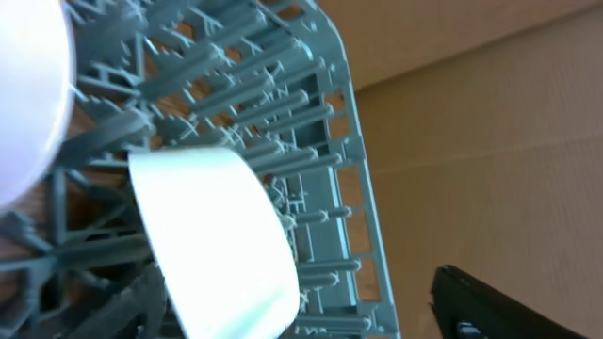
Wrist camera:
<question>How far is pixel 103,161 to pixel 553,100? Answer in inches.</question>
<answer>Approx. 24.5 in</answer>
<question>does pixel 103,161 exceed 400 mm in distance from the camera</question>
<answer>No</answer>
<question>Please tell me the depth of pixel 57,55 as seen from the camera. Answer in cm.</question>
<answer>Approx. 10.9 cm</answer>
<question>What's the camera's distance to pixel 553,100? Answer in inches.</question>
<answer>Approx. 19.3 in</answer>
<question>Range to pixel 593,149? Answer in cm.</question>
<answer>Approx. 45.6 cm</answer>
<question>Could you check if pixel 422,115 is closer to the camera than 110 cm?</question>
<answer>Yes</answer>
